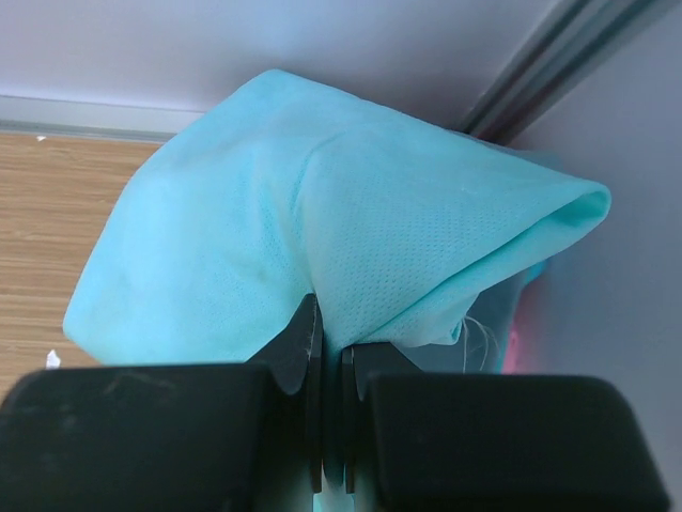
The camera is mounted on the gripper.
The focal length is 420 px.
- Camera-wise, the mint cloth at <320, 223> or the metal corner post at <555, 63>, which is closer?
(1) the metal corner post (2) the mint cloth
- (2)
- How do pixel <252, 295> and pixel <61, 194> compare, which is closer to the camera?
(1) pixel <252, 295> (2) pixel <61, 194>
- (1)
- How far off is the mint cloth at <320, 223> from pixel <250, 199>?
(1) 6.0 cm (2) 9.8 cm (3) 3.6 cm
- (1)
- From the camera, how far is pixel <250, 199>?
(1) 18.2 cm (2) 39.5 cm (3) 85.7 cm
- (1)
- is pixel <75, 121> behind pixel <661, 154> depth-wise
(1) Yes (2) No
- (1)
- Find the real distance, not the image one, between the metal corner post at <555, 63> and pixel <252, 295>.
(1) 42.1 cm (2) 82.4 cm (3) 21.5 cm
- (3)
- distance pixel <61, 194> and pixel <75, 121>
(1) 12.0 cm (2) 3.9 cm (3) 6.9 cm
- (3)
